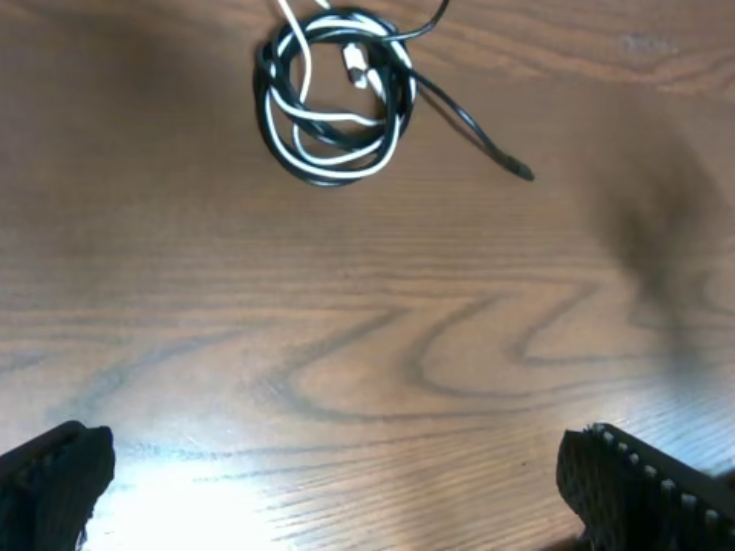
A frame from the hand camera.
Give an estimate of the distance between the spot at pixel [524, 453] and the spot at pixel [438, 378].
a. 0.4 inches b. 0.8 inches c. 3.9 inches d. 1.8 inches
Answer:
c. 3.9 inches
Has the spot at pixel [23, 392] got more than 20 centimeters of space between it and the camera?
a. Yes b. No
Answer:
a. Yes
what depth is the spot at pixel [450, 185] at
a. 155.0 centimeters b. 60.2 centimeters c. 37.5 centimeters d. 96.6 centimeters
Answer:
c. 37.5 centimeters
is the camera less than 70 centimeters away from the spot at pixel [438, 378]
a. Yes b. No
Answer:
a. Yes
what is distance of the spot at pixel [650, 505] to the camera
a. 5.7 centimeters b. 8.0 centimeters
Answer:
b. 8.0 centimeters
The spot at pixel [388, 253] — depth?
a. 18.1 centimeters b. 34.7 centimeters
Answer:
b. 34.7 centimeters
